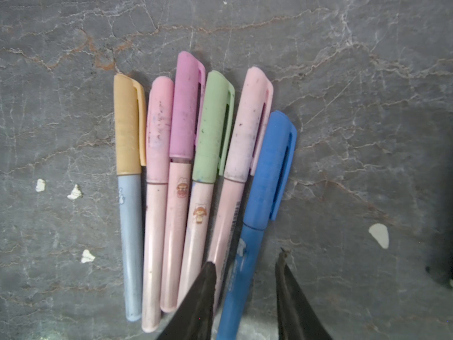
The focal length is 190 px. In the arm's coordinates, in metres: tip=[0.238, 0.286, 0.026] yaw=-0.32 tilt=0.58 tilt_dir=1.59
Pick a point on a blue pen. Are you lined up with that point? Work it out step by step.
Blue pen: at (258, 212)
Spot straight below the gripper: (244, 267)
Gap right in the image: about 0.008 m
Gap up in the image: about 0.028 m
Image right, in the arm's axes = (cos(yaw), sin(yaw)) = (cos(-0.32), sin(-0.32)) = (0.949, -0.315)
Image up, in the arm's axes = (-sin(yaw), cos(yaw)) = (0.315, 0.949)
Move = gap right * image right + gap up * image up = 0.008 * (0.949, -0.315) + 0.028 * (0.315, 0.949) = (0.016, 0.024) m
New position = tip + move = (0.238, 0.286) + (0.016, 0.024) = (0.254, 0.310) m
Distance to move = sqrt(0.016^2 + 0.024^2) = 0.029 m
Lined up (within 0.02 m)? 0.029 >= 0.02, so no
